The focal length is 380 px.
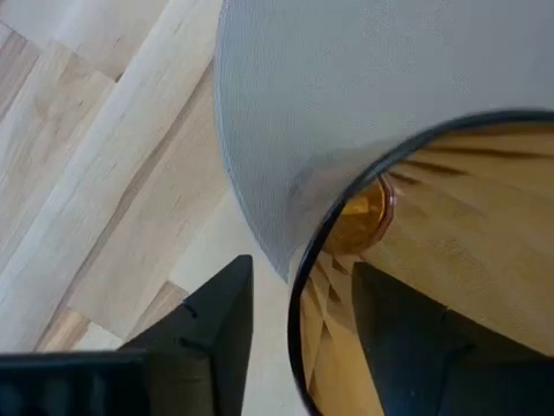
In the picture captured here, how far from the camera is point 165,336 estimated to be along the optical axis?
0.062 m

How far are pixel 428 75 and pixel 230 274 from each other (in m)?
0.191

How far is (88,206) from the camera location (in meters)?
0.229

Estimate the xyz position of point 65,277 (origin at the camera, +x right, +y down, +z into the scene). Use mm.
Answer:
(-136, 45, 236)

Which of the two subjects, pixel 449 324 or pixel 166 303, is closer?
pixel 449 324

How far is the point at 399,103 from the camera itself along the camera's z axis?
0.742 ft

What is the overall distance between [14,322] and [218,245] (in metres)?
0.145

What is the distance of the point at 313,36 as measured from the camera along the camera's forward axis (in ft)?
0.711

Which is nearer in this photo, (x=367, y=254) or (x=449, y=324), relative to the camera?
(x=449, y=324)

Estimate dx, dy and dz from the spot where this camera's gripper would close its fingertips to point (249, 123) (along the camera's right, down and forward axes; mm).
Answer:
(-25, -71, 115)

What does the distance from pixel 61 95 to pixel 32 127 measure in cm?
2.7

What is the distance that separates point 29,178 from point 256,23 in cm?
16.5

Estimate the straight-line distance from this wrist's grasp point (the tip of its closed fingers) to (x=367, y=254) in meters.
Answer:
0.134

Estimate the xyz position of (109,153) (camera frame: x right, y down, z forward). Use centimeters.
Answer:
(-10.1, -3.3, 22.4)

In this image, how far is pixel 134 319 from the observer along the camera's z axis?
0.243 meters

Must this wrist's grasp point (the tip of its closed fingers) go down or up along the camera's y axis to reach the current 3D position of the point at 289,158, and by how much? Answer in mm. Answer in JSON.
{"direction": "up", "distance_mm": 50}

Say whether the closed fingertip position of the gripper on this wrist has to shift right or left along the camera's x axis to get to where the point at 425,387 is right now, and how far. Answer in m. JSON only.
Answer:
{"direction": "right", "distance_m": 0.018}

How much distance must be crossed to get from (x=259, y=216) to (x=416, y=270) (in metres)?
0.103

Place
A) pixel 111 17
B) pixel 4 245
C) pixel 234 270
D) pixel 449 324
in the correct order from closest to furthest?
pixel 449 324 → pixel 234 270 → pixel 111 17 → pixel 4 245

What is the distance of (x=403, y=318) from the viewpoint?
74mm

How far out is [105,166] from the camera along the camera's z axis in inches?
8.85

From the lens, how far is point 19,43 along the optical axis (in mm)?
210

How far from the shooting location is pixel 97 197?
22.8 centimetres

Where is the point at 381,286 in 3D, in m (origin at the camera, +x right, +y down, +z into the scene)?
(0.024, 0.018, 0.088)

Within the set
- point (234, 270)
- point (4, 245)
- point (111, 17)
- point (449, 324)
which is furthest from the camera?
point (4, 245)

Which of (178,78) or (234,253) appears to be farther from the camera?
(234,253)

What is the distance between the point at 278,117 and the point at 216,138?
0.039 meters
